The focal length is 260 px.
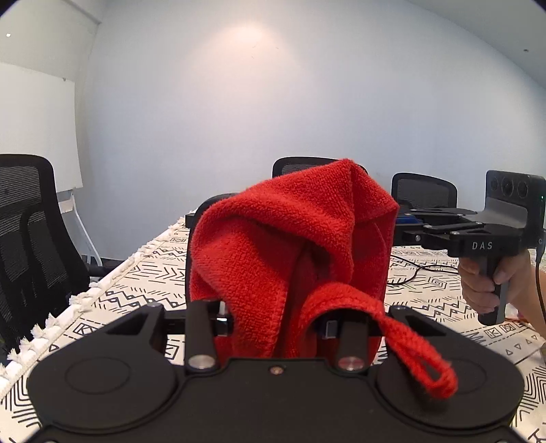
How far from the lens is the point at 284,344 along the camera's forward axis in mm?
99

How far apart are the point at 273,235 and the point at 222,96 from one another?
1.941 metres

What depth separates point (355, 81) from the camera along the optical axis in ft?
5.593

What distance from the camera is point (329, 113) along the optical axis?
1773mm

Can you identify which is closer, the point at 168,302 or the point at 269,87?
the point at 168,302

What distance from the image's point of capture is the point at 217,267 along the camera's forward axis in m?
0.097

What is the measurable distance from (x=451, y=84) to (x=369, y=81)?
88.2 cm

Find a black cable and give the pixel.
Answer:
[418,269]

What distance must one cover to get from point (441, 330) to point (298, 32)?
86.46 inches

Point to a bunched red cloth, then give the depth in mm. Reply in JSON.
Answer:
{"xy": [290, 245], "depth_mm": 100}

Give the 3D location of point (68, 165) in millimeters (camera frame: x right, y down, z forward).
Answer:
(-1587, -482, 1432)

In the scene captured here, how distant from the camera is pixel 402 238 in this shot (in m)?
0.190

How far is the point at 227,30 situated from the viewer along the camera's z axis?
1567 millimetres

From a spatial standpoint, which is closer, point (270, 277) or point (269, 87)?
point (270, 277)

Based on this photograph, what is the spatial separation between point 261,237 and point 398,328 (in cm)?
5.9

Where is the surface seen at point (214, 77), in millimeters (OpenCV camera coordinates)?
(-479, -1142, 1673)

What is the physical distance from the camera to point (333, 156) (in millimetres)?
1858

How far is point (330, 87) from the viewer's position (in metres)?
1.720
